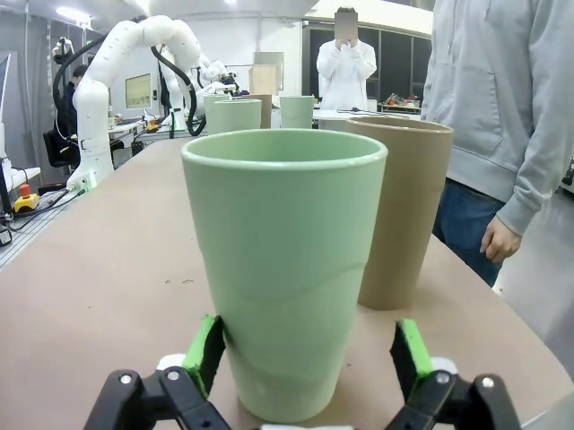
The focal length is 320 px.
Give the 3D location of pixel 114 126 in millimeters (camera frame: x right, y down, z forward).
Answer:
(-1554, -883, 2512)

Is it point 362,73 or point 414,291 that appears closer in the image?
point 414,291

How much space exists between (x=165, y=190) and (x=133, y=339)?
1.329 feet

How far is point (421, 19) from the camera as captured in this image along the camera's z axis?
16.180ft

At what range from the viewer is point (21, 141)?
3218mm

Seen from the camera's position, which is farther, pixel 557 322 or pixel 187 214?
pixel 557 322

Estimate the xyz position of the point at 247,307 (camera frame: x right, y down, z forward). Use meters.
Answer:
(-0.016, 0.034, 0.127)

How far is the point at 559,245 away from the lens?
6.973ft

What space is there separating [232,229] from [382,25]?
20.934ft

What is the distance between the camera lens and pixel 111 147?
97.73 inches

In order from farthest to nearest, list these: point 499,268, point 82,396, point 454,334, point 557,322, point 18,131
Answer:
point 18,131, point 557,322, point 499,268, point 454,334, point 82,396

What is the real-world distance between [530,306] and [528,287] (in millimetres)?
232

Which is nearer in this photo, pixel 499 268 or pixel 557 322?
pixel 499 268

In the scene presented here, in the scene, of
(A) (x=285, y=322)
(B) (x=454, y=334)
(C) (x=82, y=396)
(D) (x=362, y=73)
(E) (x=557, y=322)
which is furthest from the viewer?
(D) (x=362, y=73)

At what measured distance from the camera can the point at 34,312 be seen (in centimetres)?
24.7

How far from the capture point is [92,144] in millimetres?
907

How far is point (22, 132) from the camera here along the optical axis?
3.226 meters

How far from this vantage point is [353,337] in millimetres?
247

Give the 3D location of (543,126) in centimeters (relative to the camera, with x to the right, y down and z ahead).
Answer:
(49.3, -18.9, 45.8)

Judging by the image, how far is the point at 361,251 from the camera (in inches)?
5.07

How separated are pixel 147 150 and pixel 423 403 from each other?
1094mm

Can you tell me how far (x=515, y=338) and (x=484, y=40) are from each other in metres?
0.598

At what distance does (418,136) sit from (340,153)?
7.3 centimetres
